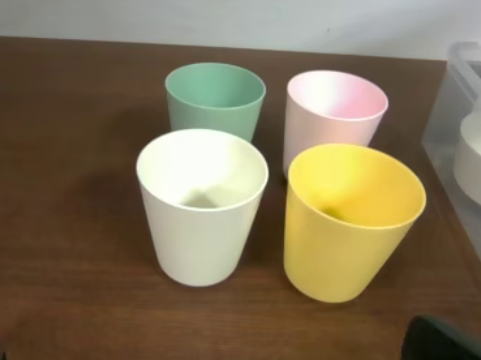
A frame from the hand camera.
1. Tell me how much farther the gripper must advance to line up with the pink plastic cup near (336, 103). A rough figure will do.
11 in
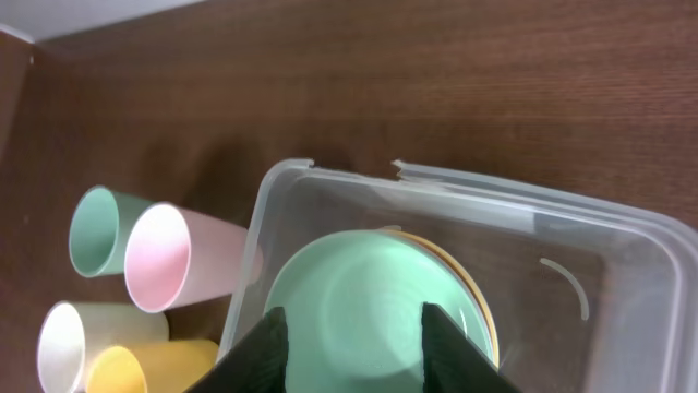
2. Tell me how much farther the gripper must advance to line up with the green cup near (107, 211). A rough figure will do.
9 in
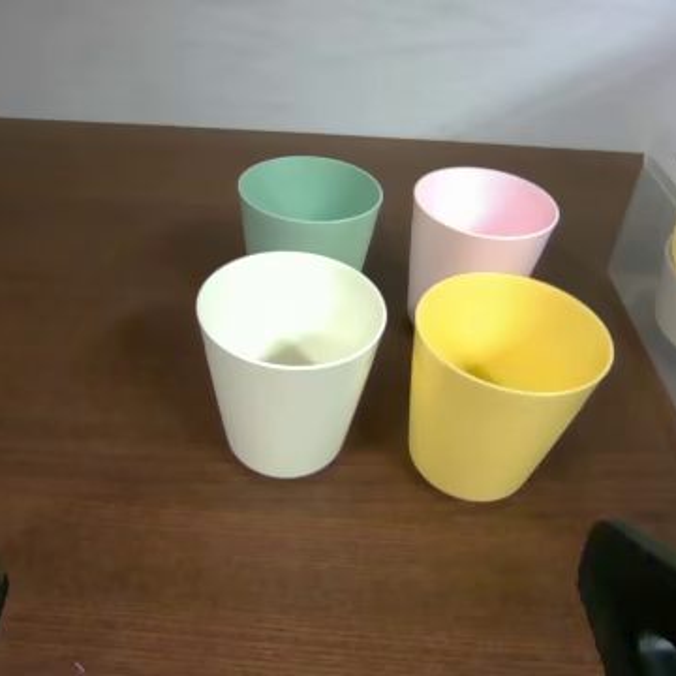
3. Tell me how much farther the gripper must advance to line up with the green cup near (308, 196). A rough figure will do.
12 in
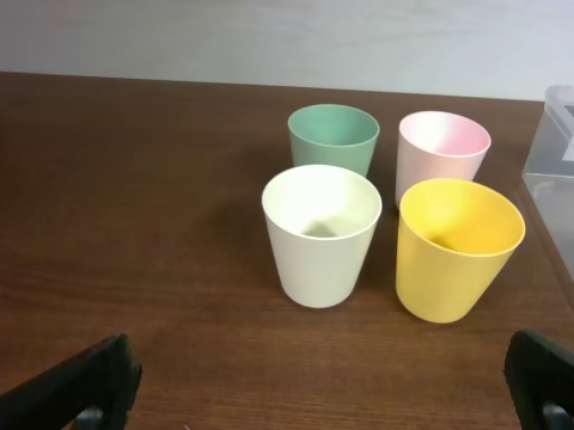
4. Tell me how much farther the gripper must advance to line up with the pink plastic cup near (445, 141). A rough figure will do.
11 in
